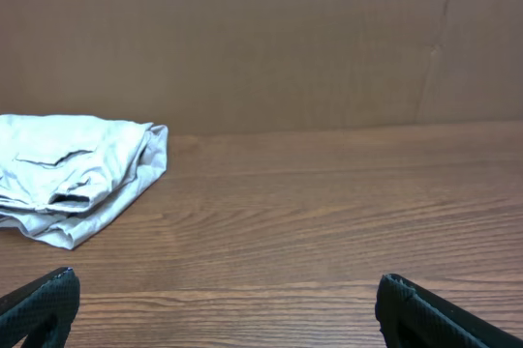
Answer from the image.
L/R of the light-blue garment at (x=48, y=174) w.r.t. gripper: left
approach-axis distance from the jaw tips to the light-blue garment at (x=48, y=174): 0.31 m
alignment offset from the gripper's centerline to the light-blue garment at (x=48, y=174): 0.25 m left; 0.12 m down
